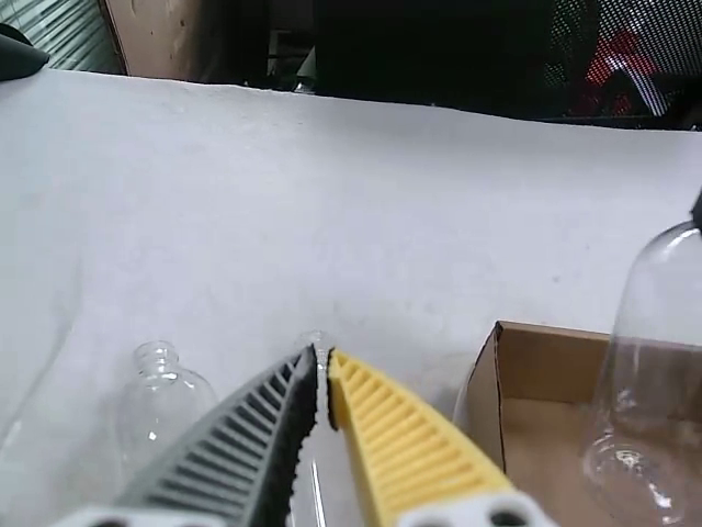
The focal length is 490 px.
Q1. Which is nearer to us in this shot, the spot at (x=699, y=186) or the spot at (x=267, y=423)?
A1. The spot at (x=267, y=423).

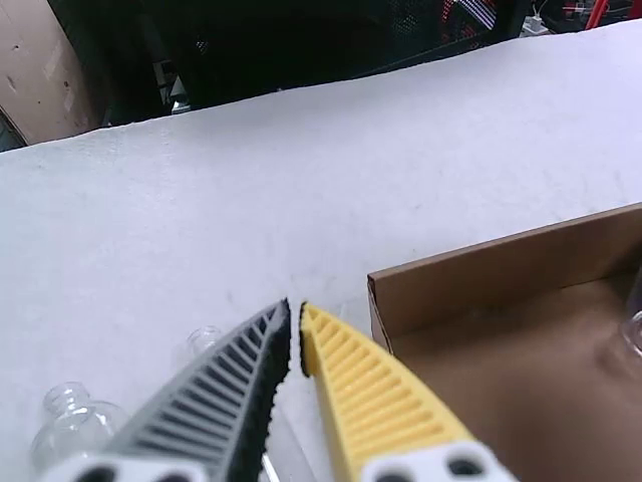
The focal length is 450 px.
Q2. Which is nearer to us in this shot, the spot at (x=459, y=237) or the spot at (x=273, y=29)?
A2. The spot at (x=459, y=237).

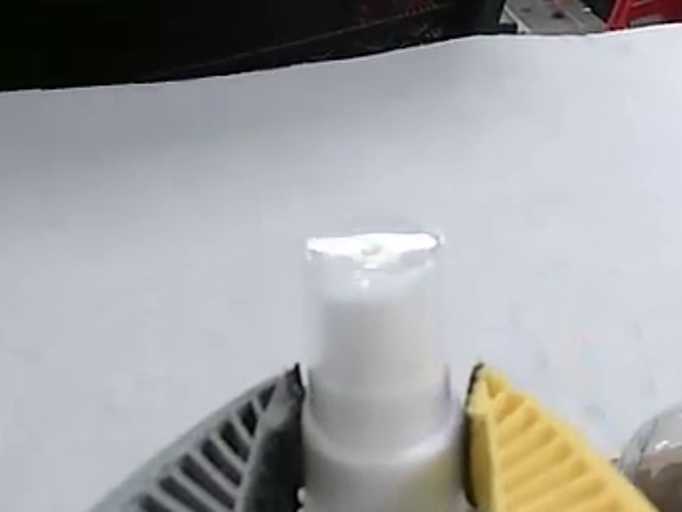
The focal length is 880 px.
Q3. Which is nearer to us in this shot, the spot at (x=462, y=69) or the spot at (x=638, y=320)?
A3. The spot at (x=638, y=320).

